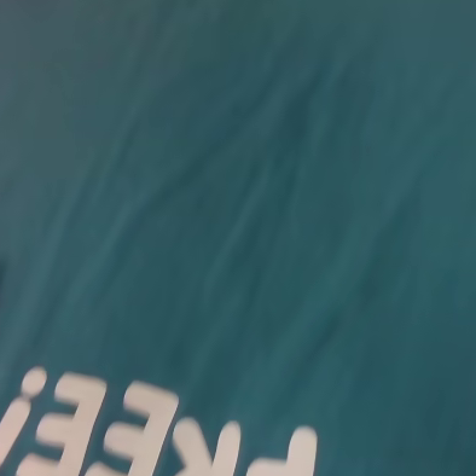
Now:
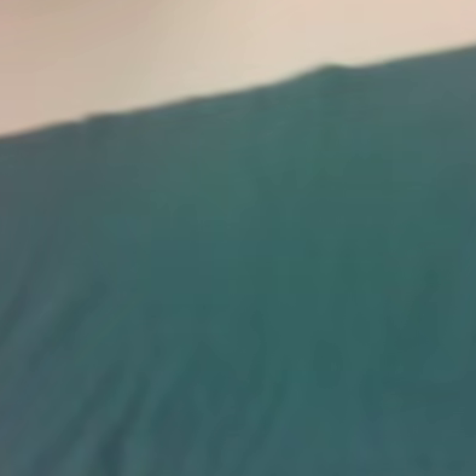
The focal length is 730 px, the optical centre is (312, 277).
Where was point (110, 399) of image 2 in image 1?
[294, 73]
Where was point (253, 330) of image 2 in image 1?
[434, 15]
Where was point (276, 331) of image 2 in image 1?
[457, 18]
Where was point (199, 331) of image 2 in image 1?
[380, 13]
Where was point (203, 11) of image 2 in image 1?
out of view
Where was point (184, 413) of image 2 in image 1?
[363, 91]
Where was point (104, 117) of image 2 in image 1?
out of view
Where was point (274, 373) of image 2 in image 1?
[453, 60]
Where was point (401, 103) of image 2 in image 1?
out of view
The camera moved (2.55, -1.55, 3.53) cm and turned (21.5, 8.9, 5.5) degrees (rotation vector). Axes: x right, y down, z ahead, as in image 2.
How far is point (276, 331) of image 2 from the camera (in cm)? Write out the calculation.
Same point in image 1: (457, 18)
Lens distortion: small
With the camera's turn undone = (457, 18) rotated by (-21.5, -8.9, -5.5) degrees = (325, 298)
Shift in x = 325 - 276 = 49 px
Pixels from centre = 325 - 312 = 13 px
Depth = (focal length * move right - pixels from centre * move ahead) / shift = (730 * 2.55 - 13 * 3.53) / 49 = (1861.5 - 45.89) / 49 = 1815.61 / 49 = 37.1 cm
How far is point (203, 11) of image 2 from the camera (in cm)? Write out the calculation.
Same point in image 1: out of view, so can't triangulate
Depth: about 66.0 cm
